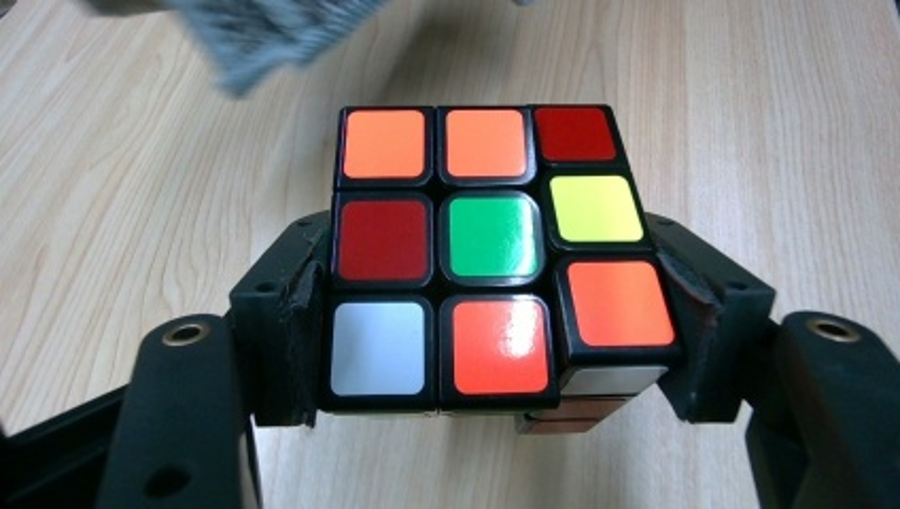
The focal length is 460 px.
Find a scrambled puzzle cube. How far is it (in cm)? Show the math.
Position in the image: (482, 249)
Edge pixels: (330, 268), (659, 268)
Size in the image = 659 − 330 = 329 px
Actual size ≈ 6.0 cm
Depth = focal length × actual size ÷ size in the image = 460 × 6.0 ÷ 329 = 8.4 cm
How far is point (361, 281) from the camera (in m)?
0.084
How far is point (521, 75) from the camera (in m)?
0.208
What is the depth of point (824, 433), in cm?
5.2
